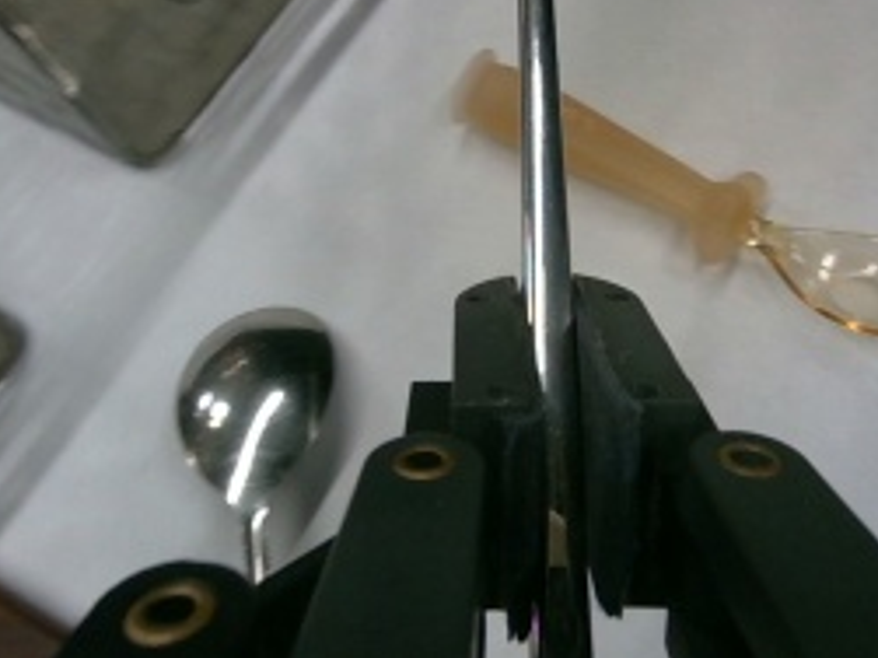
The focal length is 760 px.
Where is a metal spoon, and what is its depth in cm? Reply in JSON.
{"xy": [257, 400], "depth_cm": 17.2}
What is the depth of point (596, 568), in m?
0.079
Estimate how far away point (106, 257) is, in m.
0.201
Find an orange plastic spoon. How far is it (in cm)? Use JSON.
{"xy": [718, 197], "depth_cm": 18.1}
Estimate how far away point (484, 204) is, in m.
0.197
